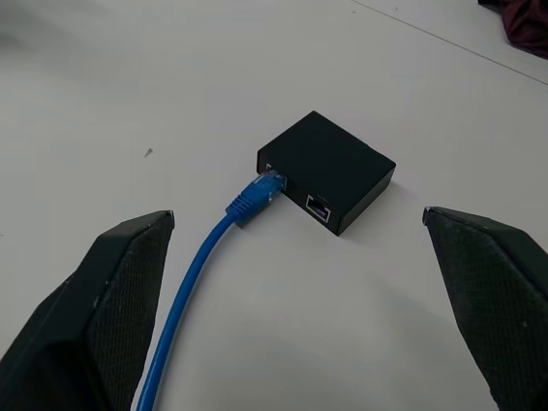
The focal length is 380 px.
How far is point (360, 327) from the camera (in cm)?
15.0
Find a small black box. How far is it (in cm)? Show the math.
Pixel: (336, 174)
Edges: (295, 203), (350, 134)
Size in pixels = √((350 − 295)² + (203 − 134)²) = 88 px
Physical size ≈ 4.5 cm
Depth = focal length × physical size / size in pixels = 380 × 4.5 / 88 = 19.4 cm
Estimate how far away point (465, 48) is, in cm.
28.4
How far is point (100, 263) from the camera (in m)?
0.069
